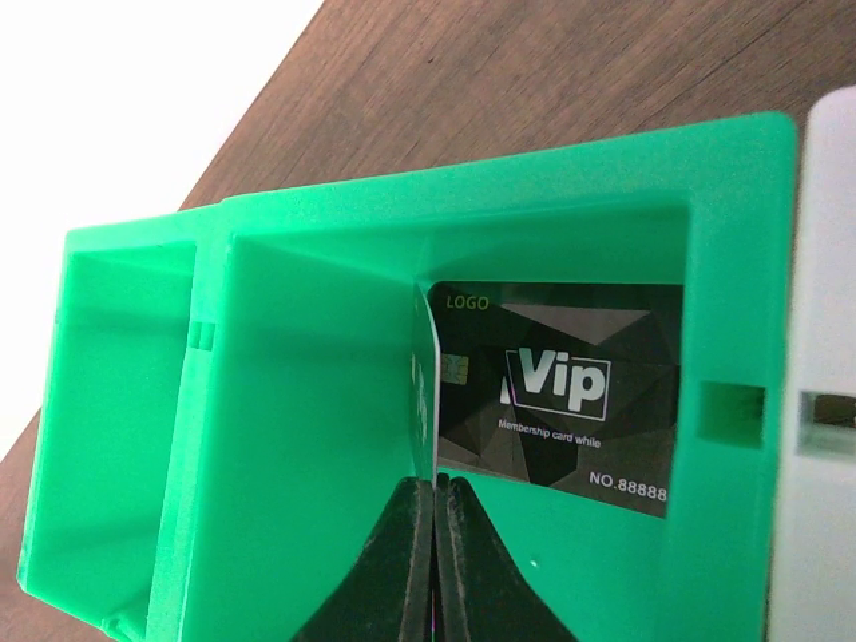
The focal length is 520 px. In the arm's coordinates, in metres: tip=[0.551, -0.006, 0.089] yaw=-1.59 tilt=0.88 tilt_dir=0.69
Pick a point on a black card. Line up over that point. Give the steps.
Black card: pixel (559, 373)
Going straight down, the gripper lands at: (561, 483)
Offset right in the image ≈ 0.002 m
Offset up in the image ≈ 0.029 m
Image right, in the arm's axes = (cos(yaw), sin(yaw)) = (cos(-1.59), sin(-1.59)) = (-0.019, -1.000)
Image up, in the arm's axes = (-sin(yaw), cos(yaw)) = (1.000, -0.019)
Move = offset right × image right + offset up × image up = 0.002 × (-0.019, -1.000) + 0.029 × (1.000, -0.019) = (0.029, -0.003) m
New position = tip + move = (0.551, -0.006) + (0.029, -0.003) = (0.580, -0.009) m
Distance to move = √(0.029² + (-0.003)²) = 0.029 m
Lined up before the move (within 0.02 m)? 0.029 ≥ 0.02, so no
